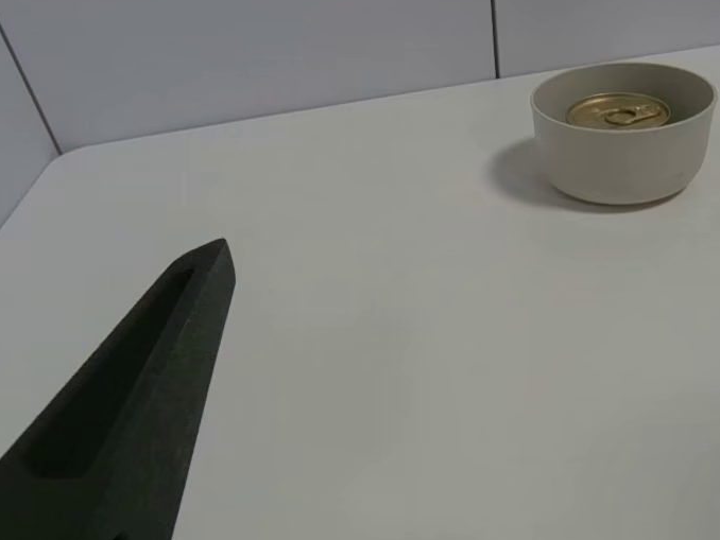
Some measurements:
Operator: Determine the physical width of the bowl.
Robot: Roughly 4.0 inches
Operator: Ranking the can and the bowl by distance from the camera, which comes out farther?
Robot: The can
